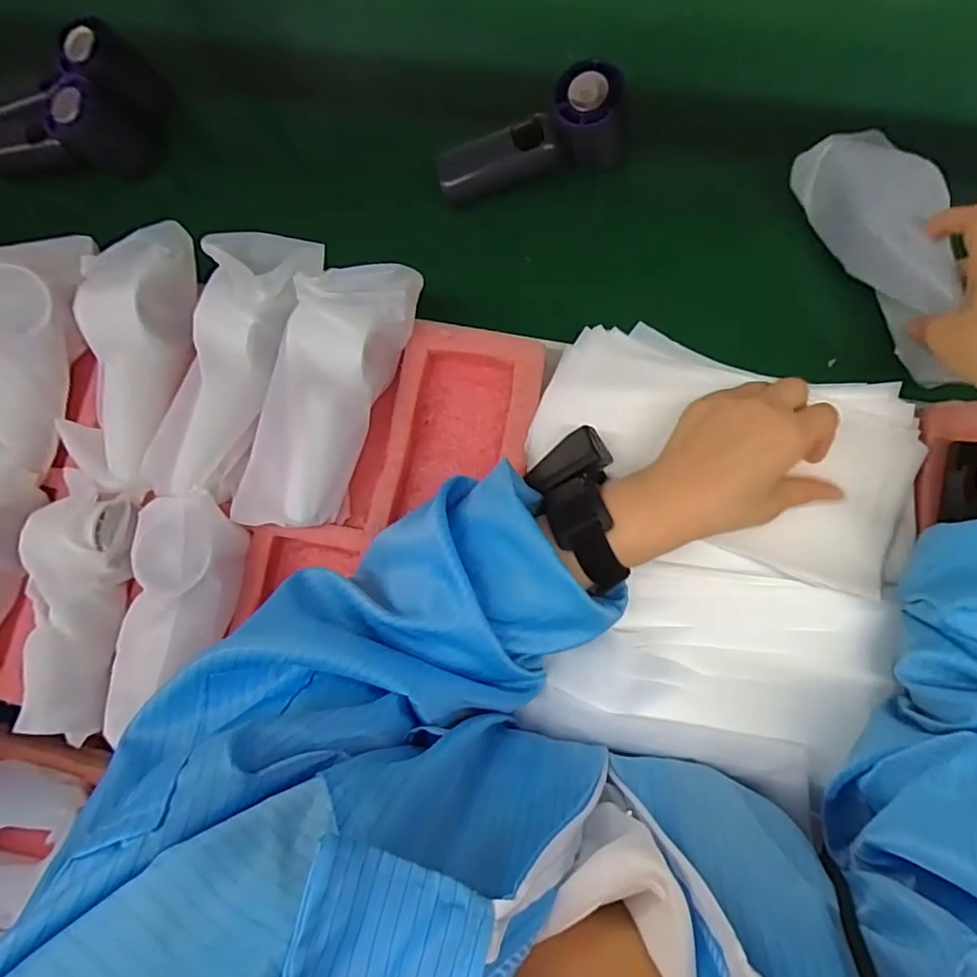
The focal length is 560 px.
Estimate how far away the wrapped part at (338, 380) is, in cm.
40.5
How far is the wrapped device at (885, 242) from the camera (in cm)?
38.4
